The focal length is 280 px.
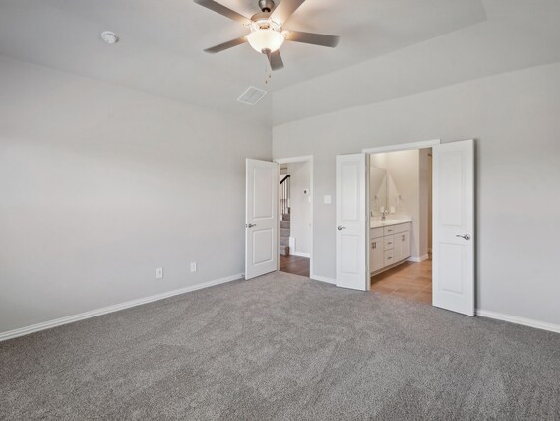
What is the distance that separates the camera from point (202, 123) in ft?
14.3

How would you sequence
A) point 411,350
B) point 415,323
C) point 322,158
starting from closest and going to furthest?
point 411,350 < point 415,323 < point 322,158

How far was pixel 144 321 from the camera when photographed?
3.20 m

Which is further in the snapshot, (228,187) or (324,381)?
(228,187)

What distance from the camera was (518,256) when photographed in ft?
9.80

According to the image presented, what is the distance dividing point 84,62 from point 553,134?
494 centimetres

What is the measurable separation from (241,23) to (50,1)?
5.24 feet

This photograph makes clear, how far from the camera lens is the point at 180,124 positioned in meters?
4.11

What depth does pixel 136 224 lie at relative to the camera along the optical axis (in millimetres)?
3702

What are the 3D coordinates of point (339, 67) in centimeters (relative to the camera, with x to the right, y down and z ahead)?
(75, -180, 356)

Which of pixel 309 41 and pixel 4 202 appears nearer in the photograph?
pixel 309 41

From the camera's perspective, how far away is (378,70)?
3.46 metres

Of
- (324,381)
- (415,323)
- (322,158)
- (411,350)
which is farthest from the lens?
(322,158)

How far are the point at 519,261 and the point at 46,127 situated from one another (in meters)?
5.23

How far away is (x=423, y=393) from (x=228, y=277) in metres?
3.36

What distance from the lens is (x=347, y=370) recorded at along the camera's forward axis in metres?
2.23

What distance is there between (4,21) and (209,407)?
3.56 m

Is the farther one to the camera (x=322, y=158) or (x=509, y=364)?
(x=322, y=158)

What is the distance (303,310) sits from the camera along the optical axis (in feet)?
11.4

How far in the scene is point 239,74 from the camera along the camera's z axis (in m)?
3.79

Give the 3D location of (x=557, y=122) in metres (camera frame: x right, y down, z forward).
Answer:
(2.79, -0.88, 2.77)

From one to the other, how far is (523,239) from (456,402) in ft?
6.74

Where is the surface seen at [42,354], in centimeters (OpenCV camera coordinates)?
(-210, 127, 256)
